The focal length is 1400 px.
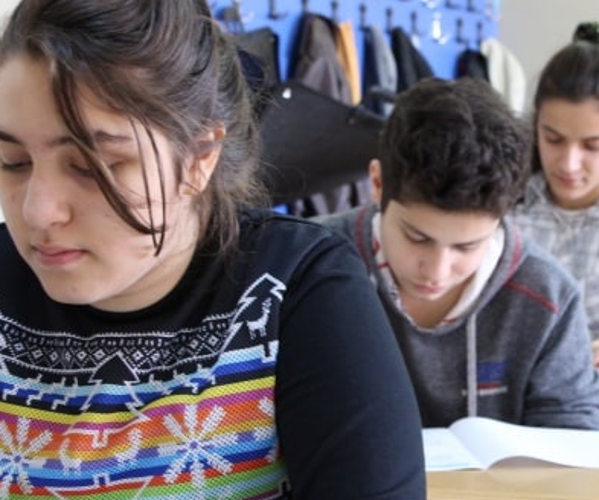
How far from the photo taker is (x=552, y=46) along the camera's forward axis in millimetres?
5892

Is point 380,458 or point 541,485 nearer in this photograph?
point 380,458

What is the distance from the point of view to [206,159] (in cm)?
124

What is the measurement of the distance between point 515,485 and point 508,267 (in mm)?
504

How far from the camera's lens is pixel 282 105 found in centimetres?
340

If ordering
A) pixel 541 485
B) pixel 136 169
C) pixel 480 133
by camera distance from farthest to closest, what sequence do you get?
pixel 480 133 > pixel 541 485 > pixel 136 169

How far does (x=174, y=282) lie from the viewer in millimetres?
1286

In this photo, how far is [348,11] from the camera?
480cm

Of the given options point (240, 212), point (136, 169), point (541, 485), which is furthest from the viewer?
point (541, 485)

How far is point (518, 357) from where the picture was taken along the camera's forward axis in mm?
2131

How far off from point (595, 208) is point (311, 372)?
6.60 ft

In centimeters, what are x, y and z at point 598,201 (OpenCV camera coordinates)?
(66, -11, 310)

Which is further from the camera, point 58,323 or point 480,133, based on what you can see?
point 480,133

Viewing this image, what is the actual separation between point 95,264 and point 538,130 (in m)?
2.08

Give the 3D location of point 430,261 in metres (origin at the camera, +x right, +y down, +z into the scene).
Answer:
(0.19, 0.02, 2.05)

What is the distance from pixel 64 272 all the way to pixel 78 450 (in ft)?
0.62

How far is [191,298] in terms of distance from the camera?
1276 mm

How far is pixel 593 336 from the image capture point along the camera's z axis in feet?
10.3

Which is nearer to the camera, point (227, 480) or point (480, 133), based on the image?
point (227, 480)

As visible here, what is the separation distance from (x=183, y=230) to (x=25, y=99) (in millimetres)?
207

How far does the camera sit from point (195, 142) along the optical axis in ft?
3.96

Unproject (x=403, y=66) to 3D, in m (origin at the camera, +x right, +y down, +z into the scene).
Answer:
(0.36, -0.64, 4.90)

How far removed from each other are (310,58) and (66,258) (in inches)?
129
